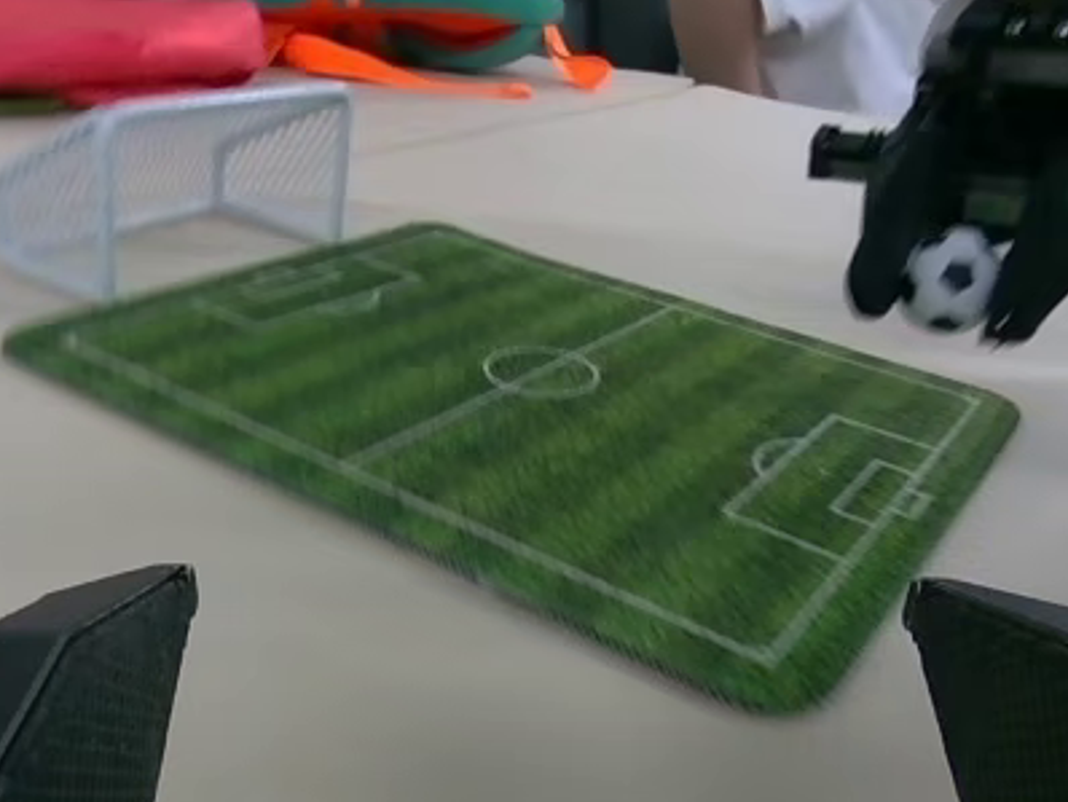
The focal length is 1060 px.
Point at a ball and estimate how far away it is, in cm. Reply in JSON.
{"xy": [951, 269], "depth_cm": 24.7}
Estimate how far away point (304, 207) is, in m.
0.411
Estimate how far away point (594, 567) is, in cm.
21.1
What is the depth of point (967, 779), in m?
0.092
